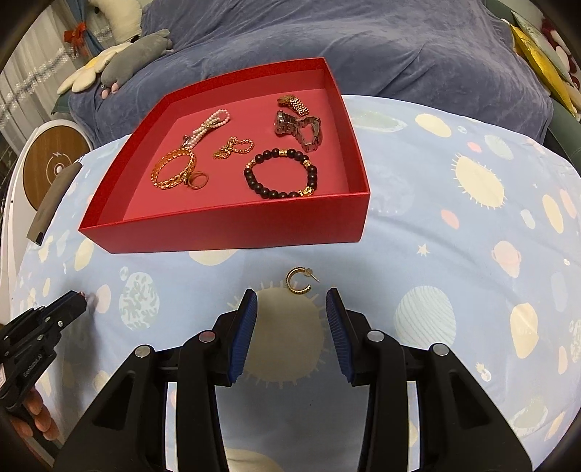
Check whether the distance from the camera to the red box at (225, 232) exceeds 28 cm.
no

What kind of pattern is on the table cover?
It has cream, white and pale pink spots, some with sun-like rays, on light blue.

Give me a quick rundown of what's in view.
A red open box holding bracelets, a gold chain and watch-like pieces sits on a table with a light blue patterned cover. A small gold hoop lies in front of it, between the dark gripper fingers. Behind the table is a grey-blue covered surface with plush toys on it, and part of another black gripper shows at the left.

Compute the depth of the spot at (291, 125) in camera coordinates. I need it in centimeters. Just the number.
20.4

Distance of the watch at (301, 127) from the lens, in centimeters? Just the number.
21.5

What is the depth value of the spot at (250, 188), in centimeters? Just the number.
18.1

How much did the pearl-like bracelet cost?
Can't tell the price from a photo.

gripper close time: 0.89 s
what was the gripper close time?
The gripper close time was 0.89 s.

